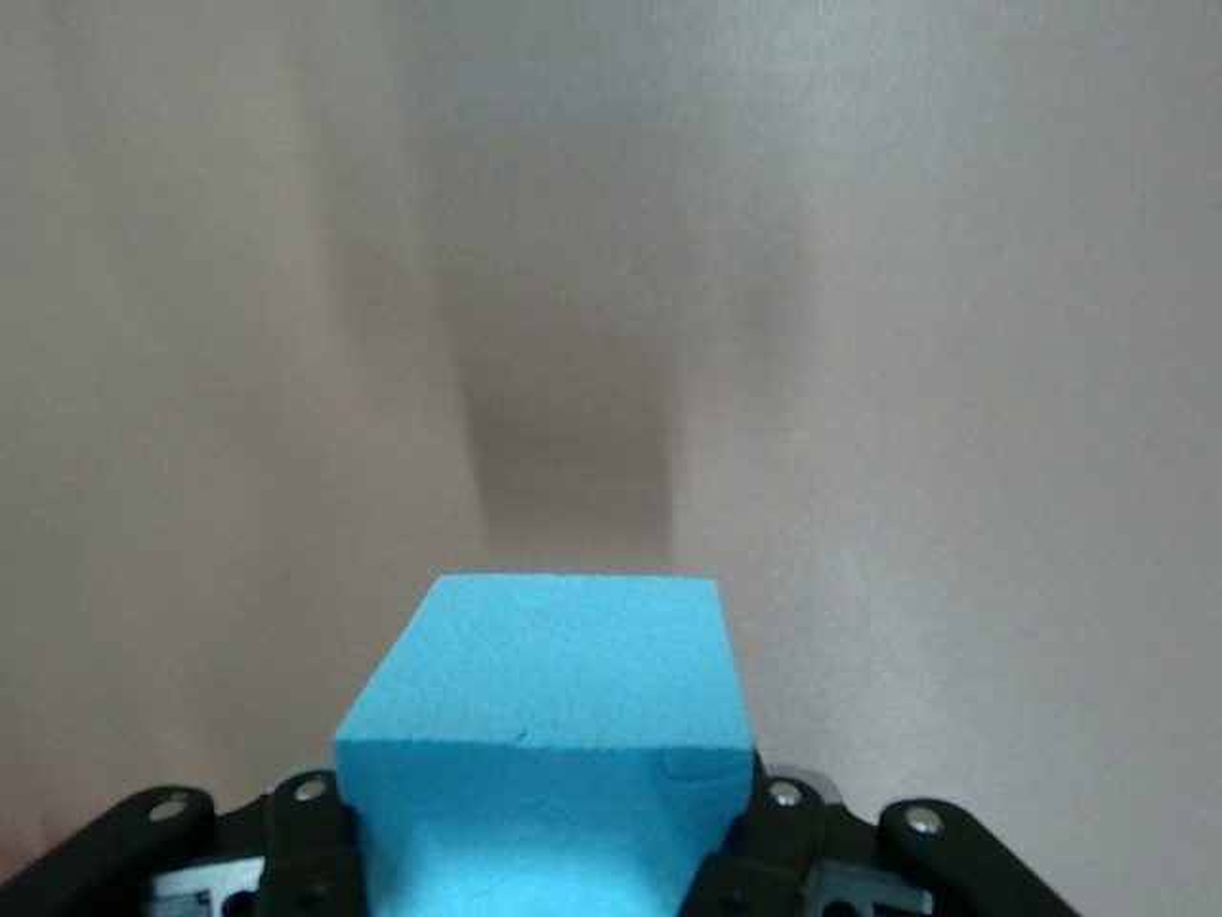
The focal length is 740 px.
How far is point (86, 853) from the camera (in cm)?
9.7
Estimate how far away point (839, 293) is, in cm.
21.6
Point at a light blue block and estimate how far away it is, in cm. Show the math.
Location: (545, 753)
Edge pixels: (337, 746), (753, 746)
Span in the image = 753 − 337 = 416 px
True span ≈ 5.9 cm
Distance from the camera = focal length × true span / span in the image = 740 × 5.9 / 416 = 10.5 cm
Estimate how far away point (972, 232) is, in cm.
20.7
